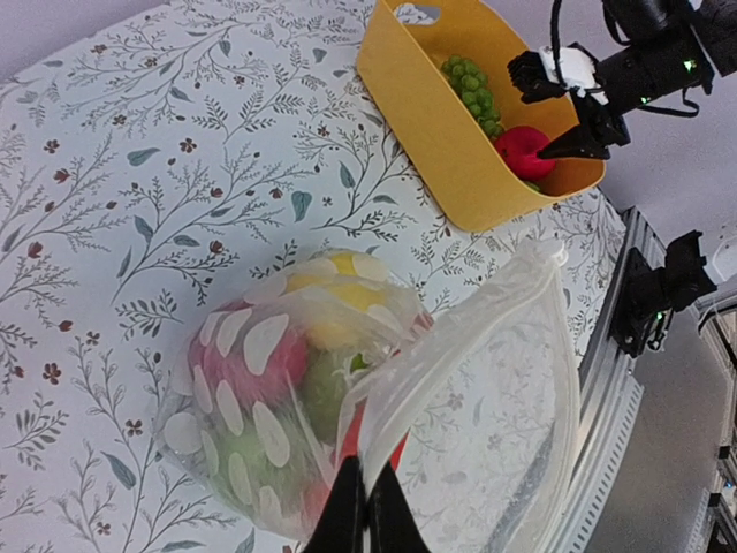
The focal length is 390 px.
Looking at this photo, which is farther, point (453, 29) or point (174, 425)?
point (453, 29)

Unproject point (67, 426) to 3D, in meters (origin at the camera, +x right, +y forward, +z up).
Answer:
(-0.223, 0.221, -0.117)

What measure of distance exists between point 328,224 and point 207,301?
13.2cm

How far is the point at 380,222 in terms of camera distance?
38.6 centimetres

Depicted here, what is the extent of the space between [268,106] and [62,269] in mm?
261

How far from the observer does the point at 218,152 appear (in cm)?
34.5

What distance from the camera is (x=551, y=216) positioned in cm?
50.0

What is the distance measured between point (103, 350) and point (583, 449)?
0.504m

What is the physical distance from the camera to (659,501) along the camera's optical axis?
1.343 feet

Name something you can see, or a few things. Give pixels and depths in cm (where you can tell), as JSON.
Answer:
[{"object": "red fruit", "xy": [248, 363]}, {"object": "yellow bin", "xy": [425, 127], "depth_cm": 37.3}, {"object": "yellow lemon", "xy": [341, 294]}, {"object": "zipper", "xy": [458, 346]}]

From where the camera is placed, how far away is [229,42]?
1.310 ft

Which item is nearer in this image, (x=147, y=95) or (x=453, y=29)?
(x=147, y=95)

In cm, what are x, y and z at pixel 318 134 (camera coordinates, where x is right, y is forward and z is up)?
(-4.9, 39.5, 14.5)

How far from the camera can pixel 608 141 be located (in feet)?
1.048

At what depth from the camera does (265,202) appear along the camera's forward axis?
1.136 feet

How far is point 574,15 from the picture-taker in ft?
1.540

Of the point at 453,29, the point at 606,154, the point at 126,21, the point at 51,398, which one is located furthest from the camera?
the point at 453,29

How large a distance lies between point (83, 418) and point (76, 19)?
0.436 metres
